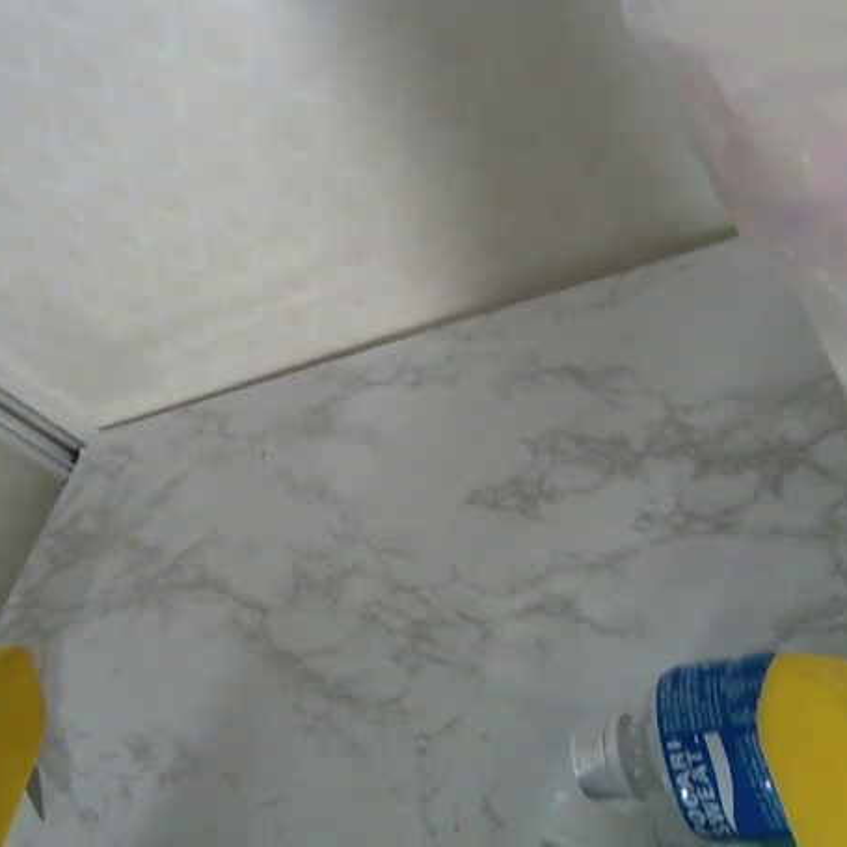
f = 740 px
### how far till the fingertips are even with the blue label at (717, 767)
About 0.110 metres

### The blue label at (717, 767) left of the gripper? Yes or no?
No

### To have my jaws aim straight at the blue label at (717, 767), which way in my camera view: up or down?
Down

